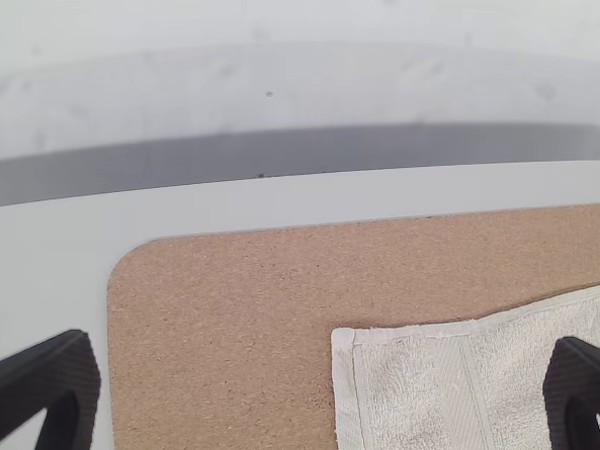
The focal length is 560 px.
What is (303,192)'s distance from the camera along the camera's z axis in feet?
1.28

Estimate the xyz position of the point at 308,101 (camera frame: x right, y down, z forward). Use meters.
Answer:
(0.009, -0.154, 0.686)

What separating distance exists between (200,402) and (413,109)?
0.54 m

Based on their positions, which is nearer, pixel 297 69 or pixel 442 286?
pixel 442 286

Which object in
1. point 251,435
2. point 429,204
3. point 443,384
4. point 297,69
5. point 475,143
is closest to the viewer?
point 251,435

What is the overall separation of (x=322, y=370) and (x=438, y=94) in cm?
50.5

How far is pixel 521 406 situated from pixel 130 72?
0.53 m

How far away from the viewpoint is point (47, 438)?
0.264ft

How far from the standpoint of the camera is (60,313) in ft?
1.02

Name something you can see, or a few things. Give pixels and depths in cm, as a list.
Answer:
- towel (413, 397): 29.8 cm

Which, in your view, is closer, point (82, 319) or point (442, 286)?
point (82, 319)

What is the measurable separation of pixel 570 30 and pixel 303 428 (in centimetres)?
63.4

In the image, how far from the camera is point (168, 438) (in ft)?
0.89

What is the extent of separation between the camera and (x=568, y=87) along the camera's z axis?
28.49 inches

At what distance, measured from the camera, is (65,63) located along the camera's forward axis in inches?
22.38

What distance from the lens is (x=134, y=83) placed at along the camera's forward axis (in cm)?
61.5

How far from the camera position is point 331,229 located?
0.37m

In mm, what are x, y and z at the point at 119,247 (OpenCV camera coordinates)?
(-117, 14, 346)
